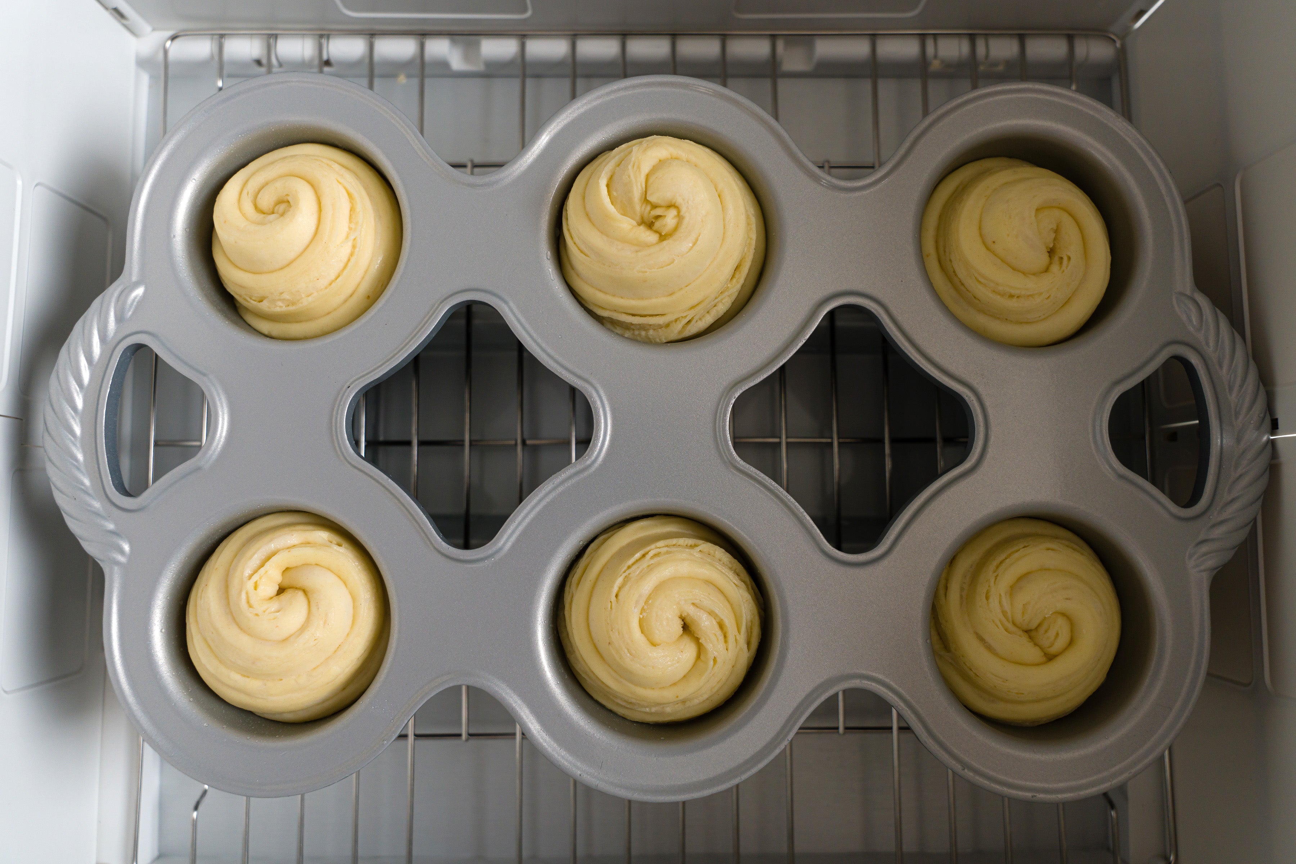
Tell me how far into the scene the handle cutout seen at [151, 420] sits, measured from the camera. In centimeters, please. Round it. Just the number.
34
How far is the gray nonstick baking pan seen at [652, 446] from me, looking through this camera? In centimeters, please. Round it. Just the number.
29
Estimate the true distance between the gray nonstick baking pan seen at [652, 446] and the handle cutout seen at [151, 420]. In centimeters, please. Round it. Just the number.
19
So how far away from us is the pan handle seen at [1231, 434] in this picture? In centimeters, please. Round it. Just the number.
29
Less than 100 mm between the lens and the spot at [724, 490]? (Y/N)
N.
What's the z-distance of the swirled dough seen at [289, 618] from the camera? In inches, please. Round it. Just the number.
11
